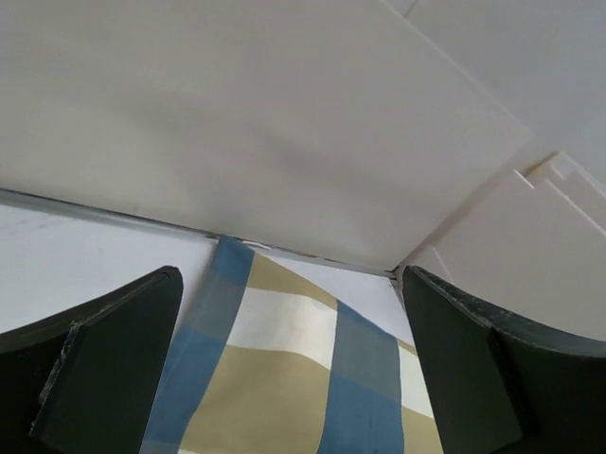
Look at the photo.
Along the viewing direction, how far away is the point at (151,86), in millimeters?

546 mm

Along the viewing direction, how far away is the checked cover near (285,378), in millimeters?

588 mm

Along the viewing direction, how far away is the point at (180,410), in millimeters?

479 mm

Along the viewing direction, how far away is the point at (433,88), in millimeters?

708 mm

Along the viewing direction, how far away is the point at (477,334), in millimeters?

87 mm

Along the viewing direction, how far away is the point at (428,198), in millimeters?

967 mm

